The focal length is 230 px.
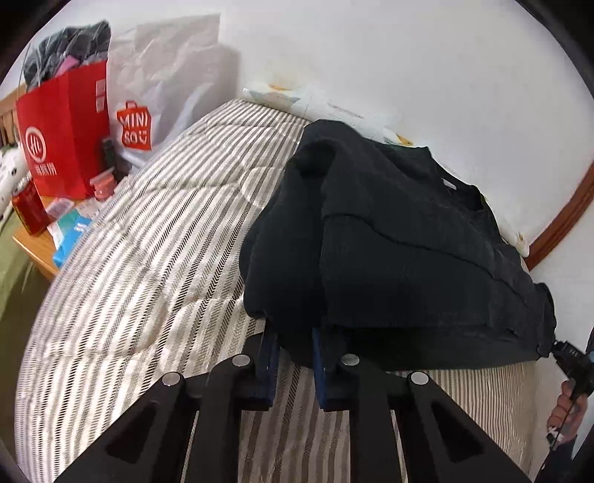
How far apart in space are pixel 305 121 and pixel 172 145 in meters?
0.225

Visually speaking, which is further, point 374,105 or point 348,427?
point 374,105

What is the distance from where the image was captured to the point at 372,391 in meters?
0.060

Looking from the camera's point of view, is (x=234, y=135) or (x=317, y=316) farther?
(x=234, y=135)

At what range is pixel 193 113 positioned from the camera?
0.305 m

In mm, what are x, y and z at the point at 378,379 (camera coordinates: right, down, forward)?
(28, 41, 65)

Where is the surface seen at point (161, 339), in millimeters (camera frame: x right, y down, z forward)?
(-69, 44, 100)

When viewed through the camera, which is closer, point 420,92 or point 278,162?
point 278,162

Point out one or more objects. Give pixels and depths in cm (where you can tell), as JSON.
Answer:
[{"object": "black sweatshirt", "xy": [401, 238]}, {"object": "striped bed", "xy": [156, 238], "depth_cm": 13.3}]

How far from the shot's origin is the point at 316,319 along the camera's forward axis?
0.102 metres

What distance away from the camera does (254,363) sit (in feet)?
0.251

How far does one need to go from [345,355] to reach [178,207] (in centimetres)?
15.0

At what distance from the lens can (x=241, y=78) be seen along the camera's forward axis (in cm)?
32.5

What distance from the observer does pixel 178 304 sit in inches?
4.53

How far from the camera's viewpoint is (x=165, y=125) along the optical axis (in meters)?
0.288

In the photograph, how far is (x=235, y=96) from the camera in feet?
1.147

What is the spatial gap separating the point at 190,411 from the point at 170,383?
0.013m

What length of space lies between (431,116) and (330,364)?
46.6cm
